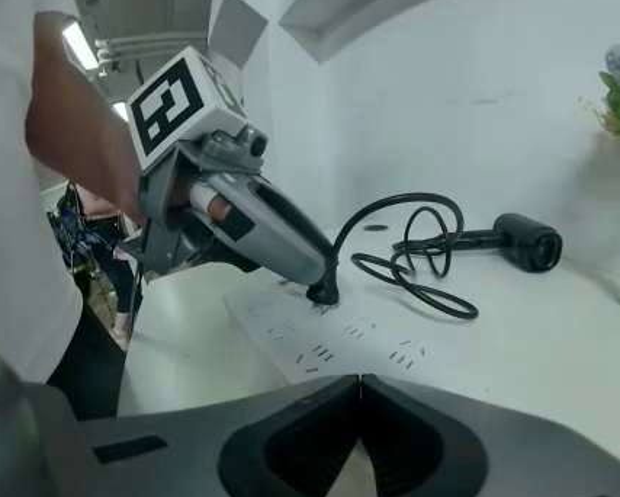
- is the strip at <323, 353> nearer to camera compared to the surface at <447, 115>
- Yes
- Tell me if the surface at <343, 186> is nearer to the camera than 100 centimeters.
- Yes
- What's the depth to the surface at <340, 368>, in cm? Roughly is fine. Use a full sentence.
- The surface at <340, 368> lies at roughly 13 centimeters from the camera.
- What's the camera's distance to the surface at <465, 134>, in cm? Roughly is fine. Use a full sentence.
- Seen from the camera, the surface at <465, 134> lies at a depth of 36 centimeters.
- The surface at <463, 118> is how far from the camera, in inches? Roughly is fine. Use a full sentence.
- The surface at <463, 118> is at a depth of 14 inches.
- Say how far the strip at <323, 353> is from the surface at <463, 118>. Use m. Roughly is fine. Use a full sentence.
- Between the strip at <323, 353> and the surface at <463, 118>, the distance is 0.51 meters.
